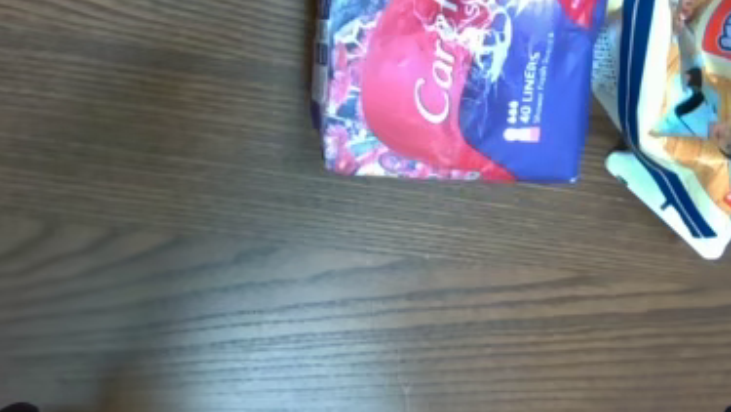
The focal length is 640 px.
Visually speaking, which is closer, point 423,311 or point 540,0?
point 540,0

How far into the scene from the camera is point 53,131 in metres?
0.303

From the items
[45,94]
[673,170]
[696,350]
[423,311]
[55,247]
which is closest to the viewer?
[673,170]

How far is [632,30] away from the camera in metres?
0.256

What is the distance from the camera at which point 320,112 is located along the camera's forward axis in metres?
0.269

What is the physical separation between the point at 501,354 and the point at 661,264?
4.18 inches

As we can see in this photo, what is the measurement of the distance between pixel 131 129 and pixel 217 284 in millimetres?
90

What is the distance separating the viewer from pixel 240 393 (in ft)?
1.161

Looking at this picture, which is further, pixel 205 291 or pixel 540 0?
pixel 205 291

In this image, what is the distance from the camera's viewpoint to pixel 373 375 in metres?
0.361

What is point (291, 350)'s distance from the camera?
0.351m

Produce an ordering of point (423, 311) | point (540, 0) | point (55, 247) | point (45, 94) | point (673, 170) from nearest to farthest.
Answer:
point (540, 0) < point (673, 170) < point (45, 94) < point (55, 247) < point (423, 311)

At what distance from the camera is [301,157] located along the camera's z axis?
0.321 meters

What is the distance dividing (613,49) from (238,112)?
17.3cm

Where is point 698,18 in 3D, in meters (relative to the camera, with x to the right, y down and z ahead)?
(0.151, -0.085, 0.286)

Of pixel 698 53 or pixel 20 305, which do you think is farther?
pixel 20 305

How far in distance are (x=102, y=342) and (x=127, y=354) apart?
0.048ft

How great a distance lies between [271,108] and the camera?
0.313 meters

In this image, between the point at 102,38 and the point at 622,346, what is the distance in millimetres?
331

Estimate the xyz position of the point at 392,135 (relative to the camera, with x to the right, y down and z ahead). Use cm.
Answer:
(1.1, -2.9, 26.7)

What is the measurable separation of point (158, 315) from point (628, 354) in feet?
0.899

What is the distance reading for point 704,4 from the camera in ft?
0.933

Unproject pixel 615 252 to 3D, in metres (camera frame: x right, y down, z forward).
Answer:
(0.142, 0.027, 0.358)
